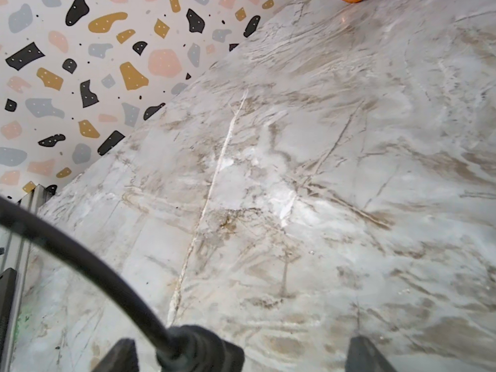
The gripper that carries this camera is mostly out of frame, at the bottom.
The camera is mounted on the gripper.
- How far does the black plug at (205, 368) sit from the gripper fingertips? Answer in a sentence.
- Right now, the black plug at (205, 368) is 1.4 cm from the gripper tips.
